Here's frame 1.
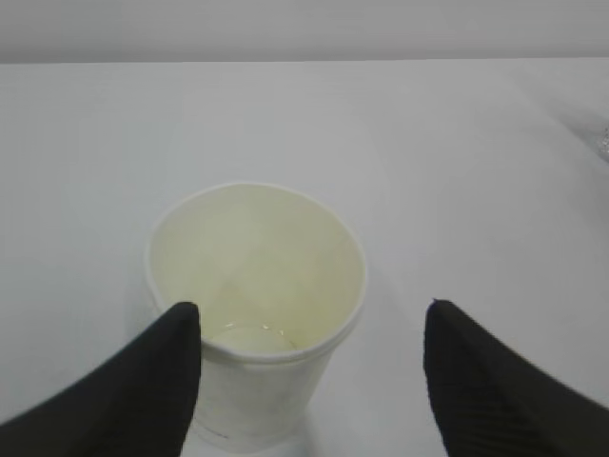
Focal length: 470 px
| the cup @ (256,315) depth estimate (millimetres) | 214 |
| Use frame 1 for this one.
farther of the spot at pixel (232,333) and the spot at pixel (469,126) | spot at pixel (469,126) |
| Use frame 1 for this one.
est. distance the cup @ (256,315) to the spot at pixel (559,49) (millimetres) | 559 |
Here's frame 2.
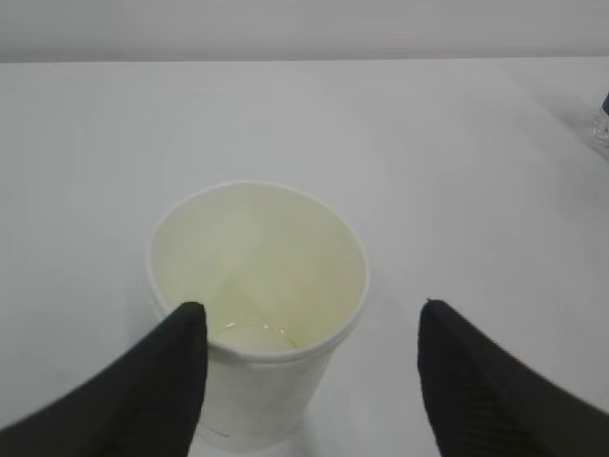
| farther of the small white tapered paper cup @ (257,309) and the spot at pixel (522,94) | spot at pixel (522,94) |
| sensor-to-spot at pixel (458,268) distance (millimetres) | 271 |
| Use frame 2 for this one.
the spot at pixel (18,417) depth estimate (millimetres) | 179 |
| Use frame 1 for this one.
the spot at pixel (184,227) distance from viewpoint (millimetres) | 163 |
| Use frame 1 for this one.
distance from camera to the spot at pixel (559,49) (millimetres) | 585 |
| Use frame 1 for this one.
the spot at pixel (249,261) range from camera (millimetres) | 188 |
